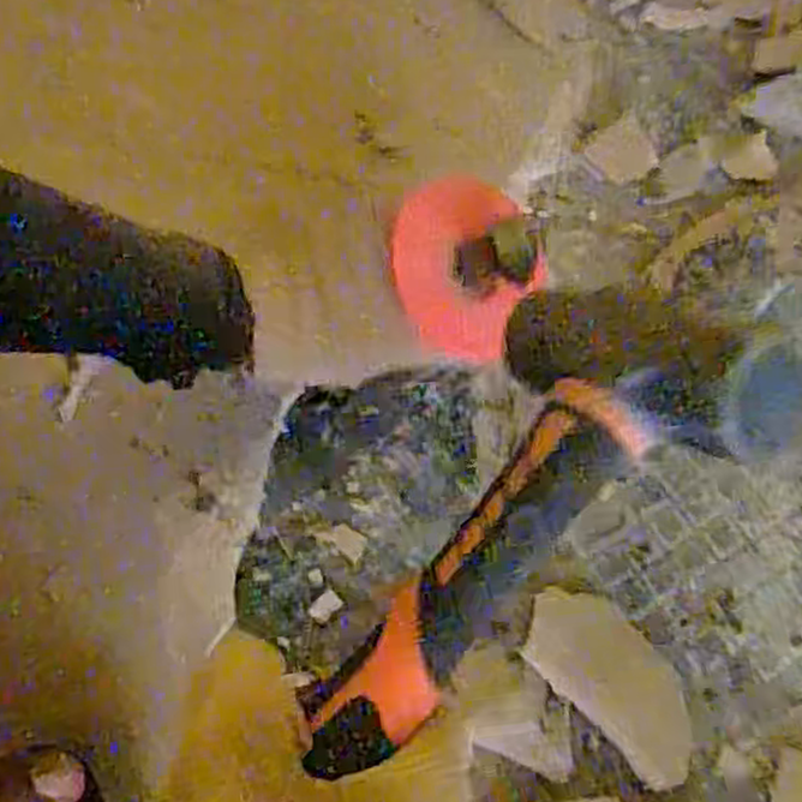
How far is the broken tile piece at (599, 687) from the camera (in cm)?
42.1
